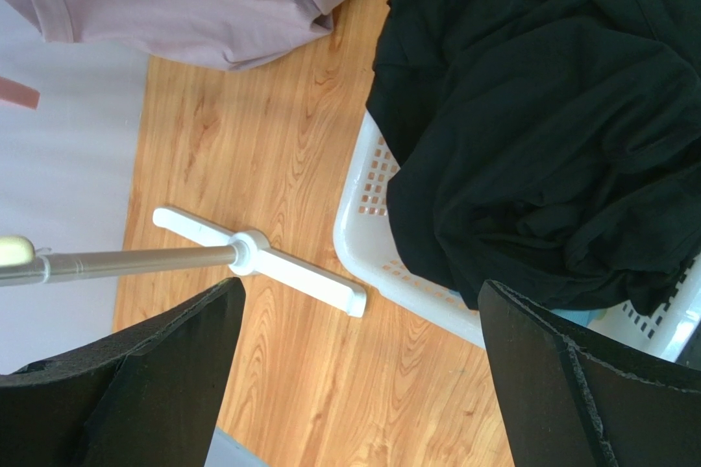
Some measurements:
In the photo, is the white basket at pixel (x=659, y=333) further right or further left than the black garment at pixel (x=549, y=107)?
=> right
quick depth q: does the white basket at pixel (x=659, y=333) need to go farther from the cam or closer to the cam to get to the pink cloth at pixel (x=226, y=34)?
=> farther
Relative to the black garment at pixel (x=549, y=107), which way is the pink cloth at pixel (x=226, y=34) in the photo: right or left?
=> left
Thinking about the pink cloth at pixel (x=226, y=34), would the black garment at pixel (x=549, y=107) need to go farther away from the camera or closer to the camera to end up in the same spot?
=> farther
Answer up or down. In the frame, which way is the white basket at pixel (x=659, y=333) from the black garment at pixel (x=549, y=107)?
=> down
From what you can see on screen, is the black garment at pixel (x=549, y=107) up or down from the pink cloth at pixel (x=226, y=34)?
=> down
